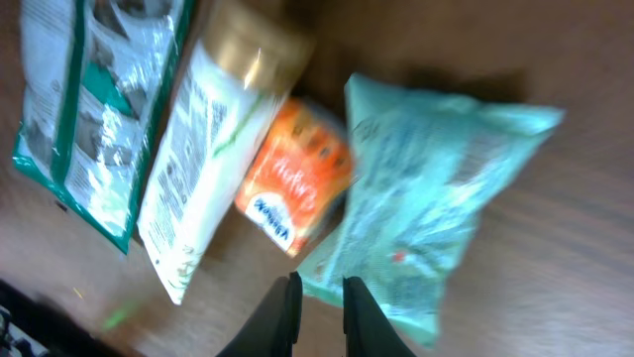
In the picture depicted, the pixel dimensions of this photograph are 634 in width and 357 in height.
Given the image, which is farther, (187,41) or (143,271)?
(143,271)

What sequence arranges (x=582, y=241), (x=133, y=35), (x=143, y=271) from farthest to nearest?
1. (x=143, y=271)
2. (x=133, y=35)
3. (x=582, y=241)

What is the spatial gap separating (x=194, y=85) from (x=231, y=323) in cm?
19.9

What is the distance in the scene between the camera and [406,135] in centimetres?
13.0

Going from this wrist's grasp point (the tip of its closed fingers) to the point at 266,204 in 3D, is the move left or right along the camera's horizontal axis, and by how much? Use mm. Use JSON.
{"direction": "left", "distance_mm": 26}

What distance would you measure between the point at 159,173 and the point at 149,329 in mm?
202

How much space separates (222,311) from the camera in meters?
0.264

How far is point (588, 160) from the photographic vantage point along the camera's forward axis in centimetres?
13.8

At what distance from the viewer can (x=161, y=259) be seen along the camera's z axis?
227mm

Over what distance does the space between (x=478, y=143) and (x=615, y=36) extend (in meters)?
0.066

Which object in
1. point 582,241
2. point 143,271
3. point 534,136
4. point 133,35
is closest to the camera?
point 534,136

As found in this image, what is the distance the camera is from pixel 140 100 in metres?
0.208

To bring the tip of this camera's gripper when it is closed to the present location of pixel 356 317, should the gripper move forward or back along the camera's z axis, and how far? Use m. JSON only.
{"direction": "back", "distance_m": 0.022}

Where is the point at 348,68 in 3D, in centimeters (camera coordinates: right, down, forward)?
(1.8, -5.6, 16.6)

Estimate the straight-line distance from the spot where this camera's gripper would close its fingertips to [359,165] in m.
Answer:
0.061

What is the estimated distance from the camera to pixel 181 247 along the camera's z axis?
0.667 ft

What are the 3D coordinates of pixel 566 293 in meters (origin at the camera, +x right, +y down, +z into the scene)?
(0.125, 0.057, 0.158)

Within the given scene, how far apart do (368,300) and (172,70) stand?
0.626ft

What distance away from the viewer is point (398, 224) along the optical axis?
143mm

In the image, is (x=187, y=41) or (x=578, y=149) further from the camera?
(x=187, y=41)

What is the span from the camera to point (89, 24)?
0.653ft

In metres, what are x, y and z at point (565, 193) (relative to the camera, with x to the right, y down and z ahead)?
(0.115, 0.008, 0.145)

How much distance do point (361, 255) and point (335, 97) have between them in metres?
0.083

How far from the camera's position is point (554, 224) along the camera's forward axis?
0.151 metres

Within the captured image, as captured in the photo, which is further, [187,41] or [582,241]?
[187,41]

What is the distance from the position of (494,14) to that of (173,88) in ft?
0.613

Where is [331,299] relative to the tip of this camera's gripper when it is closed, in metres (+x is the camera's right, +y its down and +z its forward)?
(0.009, 0.026, 0.066)
